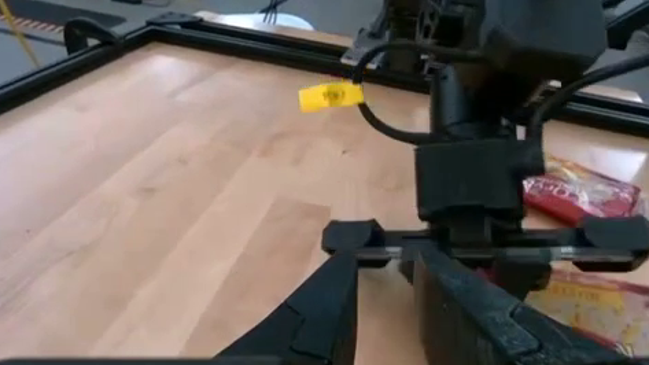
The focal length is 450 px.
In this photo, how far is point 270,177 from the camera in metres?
0.400

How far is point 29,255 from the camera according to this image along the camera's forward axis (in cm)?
30.2

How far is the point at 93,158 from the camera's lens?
0.402 meters

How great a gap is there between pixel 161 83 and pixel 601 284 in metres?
0.495

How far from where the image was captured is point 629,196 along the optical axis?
39.5cm

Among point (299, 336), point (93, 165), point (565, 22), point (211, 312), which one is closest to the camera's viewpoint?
point (299, 336)

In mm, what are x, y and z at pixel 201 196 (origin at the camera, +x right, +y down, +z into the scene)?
(-101, 12, 369)

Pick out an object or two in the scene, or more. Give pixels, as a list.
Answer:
- yellow tag (331, 98)

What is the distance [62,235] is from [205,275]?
0.110 metres

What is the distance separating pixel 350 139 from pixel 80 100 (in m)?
0.292

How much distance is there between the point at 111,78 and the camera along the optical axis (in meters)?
0.539

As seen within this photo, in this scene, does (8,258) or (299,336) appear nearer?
(299,336)

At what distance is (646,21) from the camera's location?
0.471 m

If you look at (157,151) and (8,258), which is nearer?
(8,258)

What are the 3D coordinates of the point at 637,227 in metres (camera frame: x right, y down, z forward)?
(0.162, 0.023, 0.220)

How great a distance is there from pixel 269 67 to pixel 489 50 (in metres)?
0.431

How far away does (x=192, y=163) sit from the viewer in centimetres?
40.7

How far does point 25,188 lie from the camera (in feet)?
1.181
